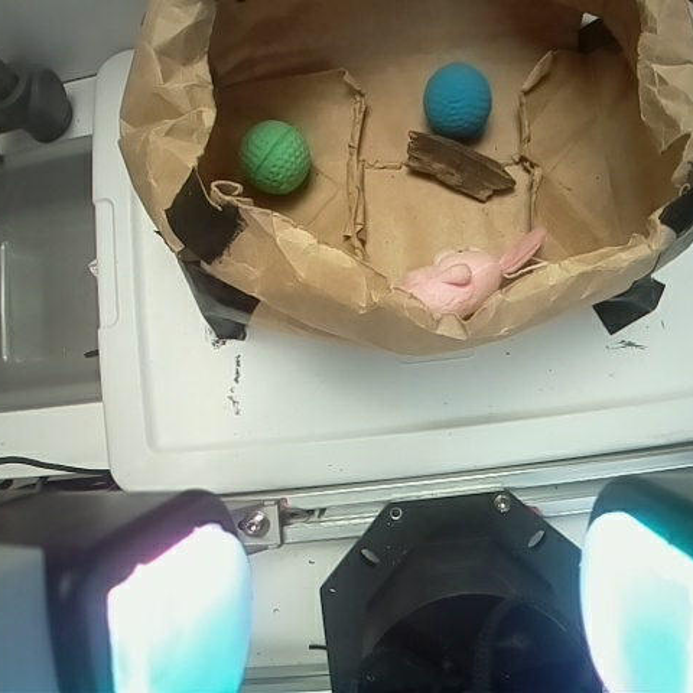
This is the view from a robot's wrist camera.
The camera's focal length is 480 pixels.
Q: Would the green ball at column 275, row 156 go between two walls 20mm apart?
A: no
Q: what depth is the blue ball at column 458, row 100 at
Tell me briefly.
A: 262mm.
Q: Exceeds 17mm in width: the blue ball at column 458, row 100?
A: yes
Q: Hey, how wide's the chip at column 459, row 163? Answer in a sentence.
A: It measures about 25mm.
Q: how long is the chip at column 459, row 163
Tell me briefly.
A: around 68mm
Q: Range to the rabbit at column 465, row 276? Answer in a sentence.
A: I'd estimate 249mm.
